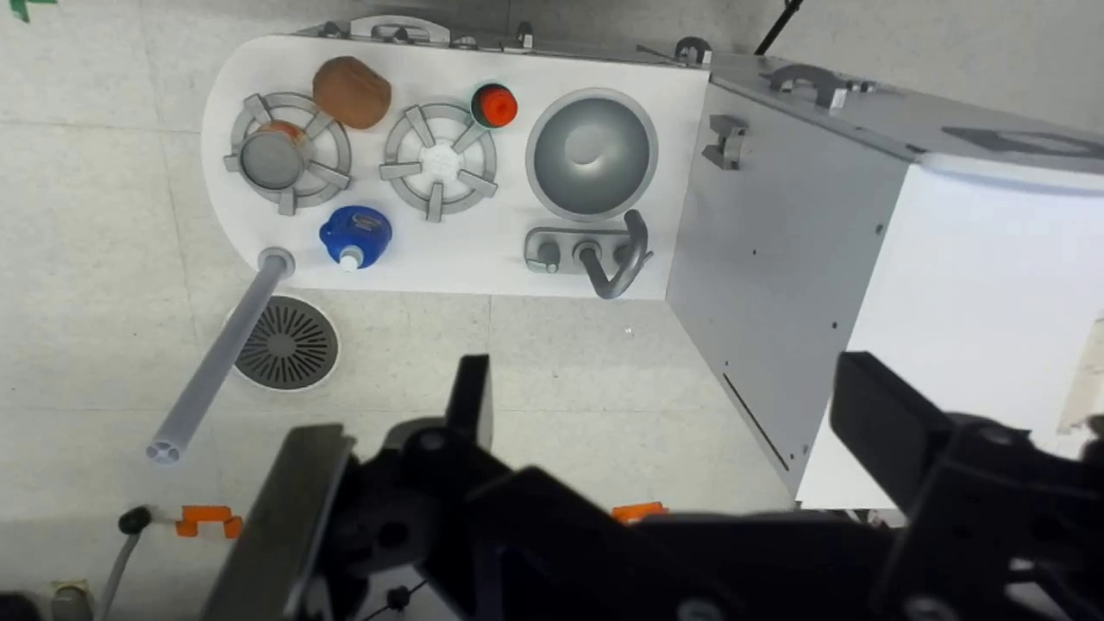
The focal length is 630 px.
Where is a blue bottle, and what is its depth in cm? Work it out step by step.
Location: (354, 234)
Endpoints: (331, 215), (380, 256)
Apparent size = √((380 − 331)² + (256 − 215)²) = 64 px
Physical size ≈ 7.6 cm
Distance from the camera = focal length × physical size / apparent size = 630 × 7.6 / 64 = 74.8 cm
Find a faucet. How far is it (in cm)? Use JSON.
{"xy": [630, 255], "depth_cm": 67.4}
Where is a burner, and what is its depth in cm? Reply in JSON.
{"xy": [285, 134], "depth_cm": 64.9}
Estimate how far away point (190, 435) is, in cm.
51.2
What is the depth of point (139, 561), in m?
1.516
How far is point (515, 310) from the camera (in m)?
1.297
